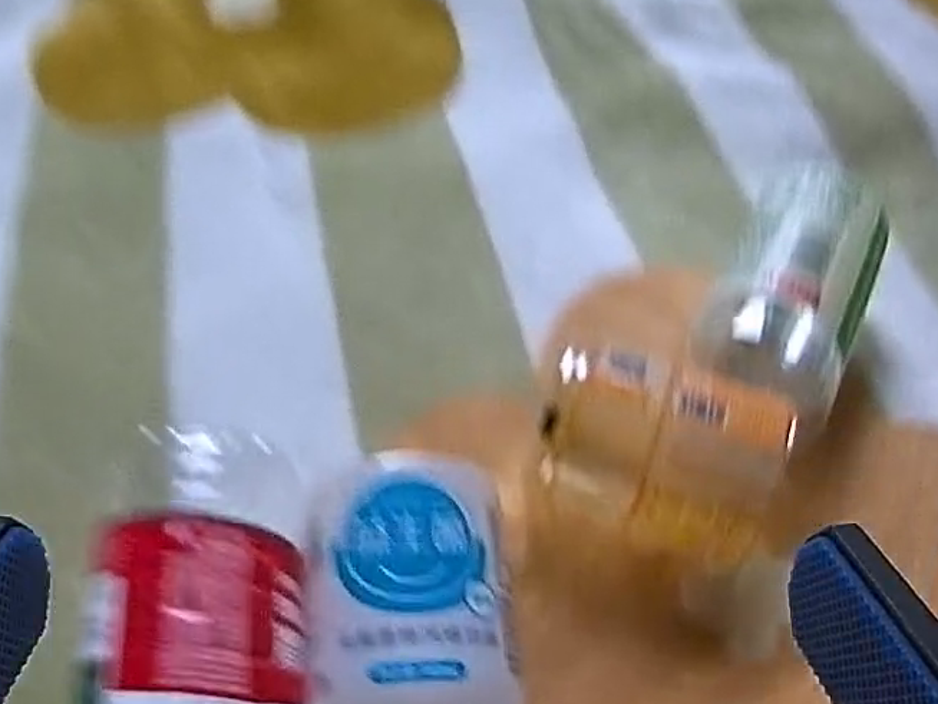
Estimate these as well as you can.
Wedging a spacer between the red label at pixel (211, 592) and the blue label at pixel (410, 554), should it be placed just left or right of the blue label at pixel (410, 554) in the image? left
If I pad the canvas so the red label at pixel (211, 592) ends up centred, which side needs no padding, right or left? right
